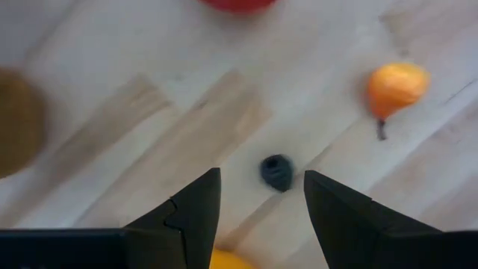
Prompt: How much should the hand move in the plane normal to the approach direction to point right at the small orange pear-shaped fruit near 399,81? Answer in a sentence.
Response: To line the gripper up with the small orange pear-shaped fruit near 399,81, it should move 8.3 cm to the right and 3.7 cm up.

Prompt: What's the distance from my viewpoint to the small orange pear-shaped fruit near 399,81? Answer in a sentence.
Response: The depth of the small orange pear-shaped fruit near 399,81 is 14.2 cm.

